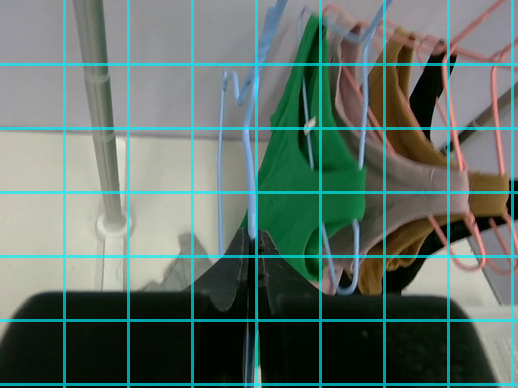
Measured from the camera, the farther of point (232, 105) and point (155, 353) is point (232, 105).
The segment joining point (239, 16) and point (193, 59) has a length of 10.3 centimeters.
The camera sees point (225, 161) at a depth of 69.1 centimeters.
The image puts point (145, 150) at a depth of 65.0 centimeters.
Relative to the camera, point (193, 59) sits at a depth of 51.8 centimeters.
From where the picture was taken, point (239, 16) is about 46.5 centimeters away.
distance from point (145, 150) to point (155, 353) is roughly 66.8 centimeters
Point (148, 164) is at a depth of 63.5 centimeters.
